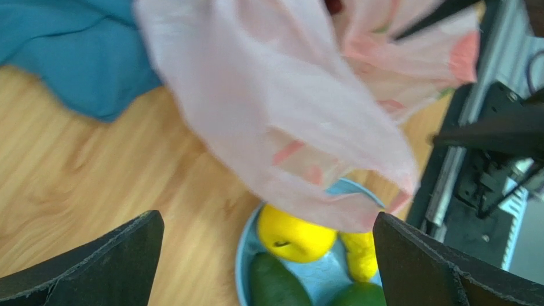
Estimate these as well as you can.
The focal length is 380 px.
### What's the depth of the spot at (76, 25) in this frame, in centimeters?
37.4 centimeters.

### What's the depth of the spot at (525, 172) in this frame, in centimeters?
53.3 centimeters.

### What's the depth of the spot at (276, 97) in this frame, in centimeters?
25.6 centimeters.

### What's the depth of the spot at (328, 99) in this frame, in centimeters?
24.1 centimeters.

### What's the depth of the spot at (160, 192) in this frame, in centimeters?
39.0 centimeters.

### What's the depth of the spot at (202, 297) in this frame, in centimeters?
37.6 centimeters.

